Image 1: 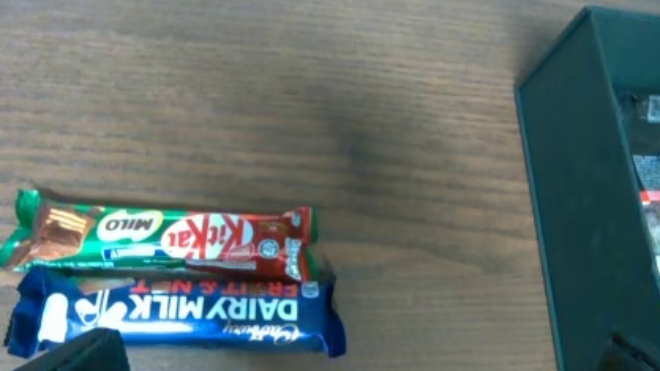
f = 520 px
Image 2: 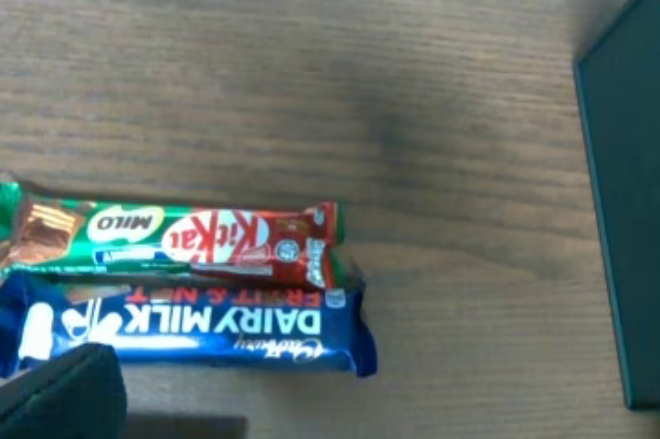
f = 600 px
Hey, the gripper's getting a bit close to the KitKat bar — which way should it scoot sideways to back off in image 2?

right

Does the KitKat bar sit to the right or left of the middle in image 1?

left

